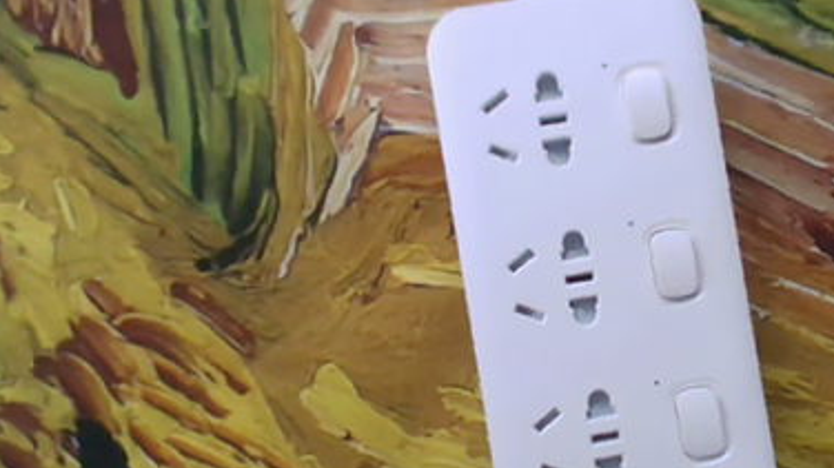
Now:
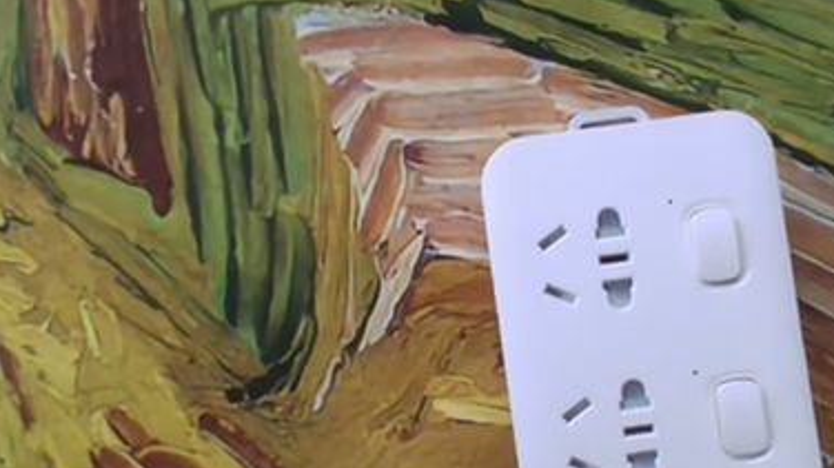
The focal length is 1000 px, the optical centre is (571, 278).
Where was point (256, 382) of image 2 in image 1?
[223, 252]
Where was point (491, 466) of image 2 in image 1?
[447, 326]
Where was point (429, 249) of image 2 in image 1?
[382, 125]
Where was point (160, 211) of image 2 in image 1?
[127, 94]
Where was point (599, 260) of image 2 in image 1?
[540, 122]
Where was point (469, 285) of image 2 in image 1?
[421, 157]
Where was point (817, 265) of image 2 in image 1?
[747, 133]
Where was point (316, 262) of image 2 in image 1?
[275, 139]
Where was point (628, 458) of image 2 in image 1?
[571, 304]
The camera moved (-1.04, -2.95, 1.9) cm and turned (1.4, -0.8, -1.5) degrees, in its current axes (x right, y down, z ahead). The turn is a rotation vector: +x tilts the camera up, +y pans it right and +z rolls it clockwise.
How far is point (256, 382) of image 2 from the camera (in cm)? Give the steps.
In image 1: (223, 252)
Lens distortion: small
Without the rotation = (223, 252) rotated by (-1.4, 0.8, 1.5) degrees = (239, 268)
Disparity in y = 268 - 382 = -114 px
Pixels from centre = 268 - 278 = -10 px
Depth = (focal length * move down - pixels from centre * move ahead) / disparity = (1000 * (-2.95) - (-10) * 1.9) / (-114) = (-2950 - (-19)) / (-114) = -2931 / (-114) = 25.7 cm
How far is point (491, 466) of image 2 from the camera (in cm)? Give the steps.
In image 1: (447, 326)
Lens distortion: small
Without the rotation = (447, 326) rotated by (-1.4, 0.8, 1.5) degrees = (459, 347)
Disparity in y = 347 - 466 = -119 px
Pixels from centre = 347 - 278 = 69 px
Depth = (focal length * move down - pixels from centre * move ahead) / disparity = (1000 * (-2.95) - 69 * 1.9) / (-119) = (-2950 - 131.1) / (-119) = -3081.1 / (-119) = 25.9 cm
